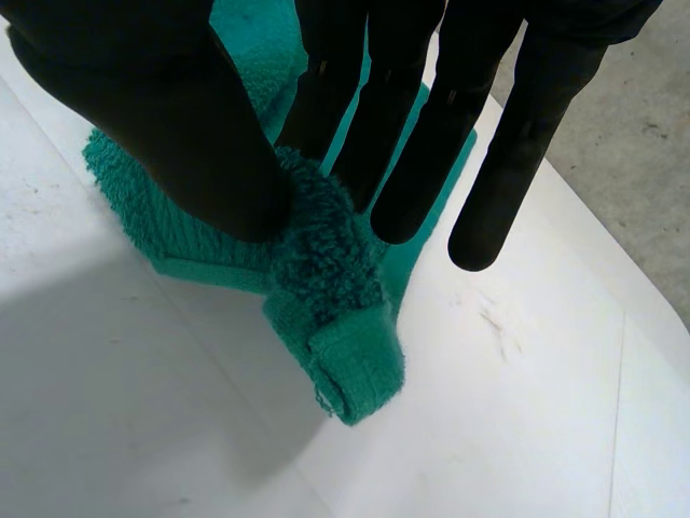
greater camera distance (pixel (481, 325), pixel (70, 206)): Pixel (481, 325)
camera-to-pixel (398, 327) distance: 203 millimetres
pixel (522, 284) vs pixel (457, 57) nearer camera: Pixel (457, 57)
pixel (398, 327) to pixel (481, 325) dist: 66 millimetres
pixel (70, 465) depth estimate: 116 millimetres
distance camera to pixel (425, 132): 128 millimetres
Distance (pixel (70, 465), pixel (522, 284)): 271 millimetres
